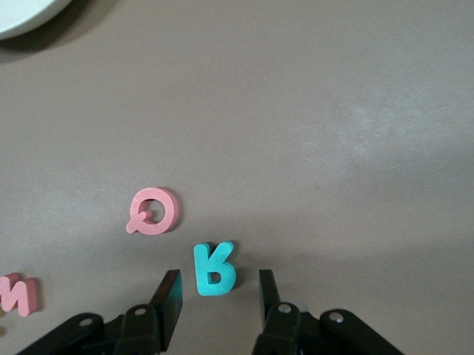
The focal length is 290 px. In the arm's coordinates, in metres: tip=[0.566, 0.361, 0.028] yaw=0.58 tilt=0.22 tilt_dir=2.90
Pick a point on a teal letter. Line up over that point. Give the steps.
Teal letter: at (208, 264)
Spot straight below the gripper: (227, 272)
Offset right in the picture ~ -0.013 m
Offset up in the picture ~ 0.005 m
Picture right, in the arm's axes = (cos(yaw), sin(yaw)) = (cos(0.58), sin(0.58)) = (0.836, 0.548)
Picture up, in the arm's axes = (-sin(yaw), cos(yaw)) = (-0.548, 0.836)
Move = offset right * picture right + offset up * picture up = -0.013 * (0.836, 0.548) + 0.005 * (-0.548, 0.836) = (-0.014, -0.003) m
New position = tip + move = (0.566, 0.361) + (-0.014, -0.003) = (0.552, 0.358) m
Length of the move = sqrt((-0.014)**2 + (-0.003)**2) = 0.014 m
Lined up to begin with (within 0.02 m)? 0.014 < 0.02, so yes
